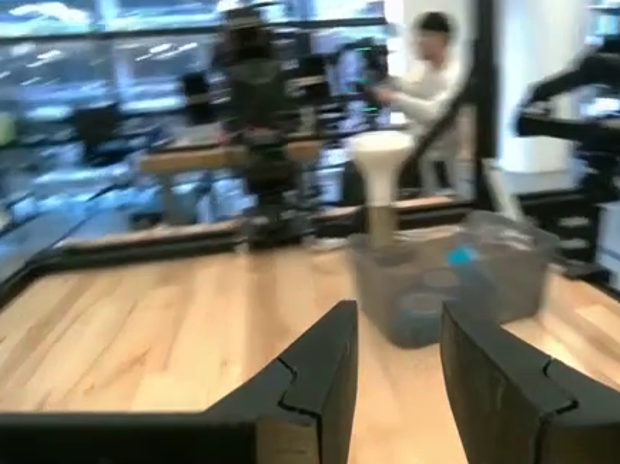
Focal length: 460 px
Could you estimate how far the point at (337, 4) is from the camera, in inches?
about 171.5 inches
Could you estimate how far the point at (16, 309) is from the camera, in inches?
about 24.9 inches
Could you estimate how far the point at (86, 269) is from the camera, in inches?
about 29.5 inches
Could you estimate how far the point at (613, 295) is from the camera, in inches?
about 19.0 inches
